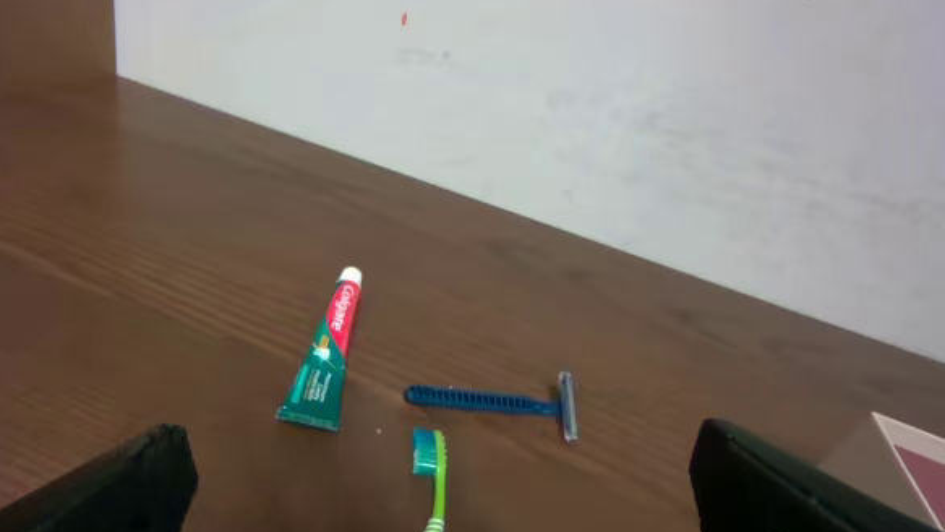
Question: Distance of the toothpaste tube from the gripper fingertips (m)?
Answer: 0.217

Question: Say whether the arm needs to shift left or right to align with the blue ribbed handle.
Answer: right

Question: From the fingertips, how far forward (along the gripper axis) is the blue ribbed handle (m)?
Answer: 0.193

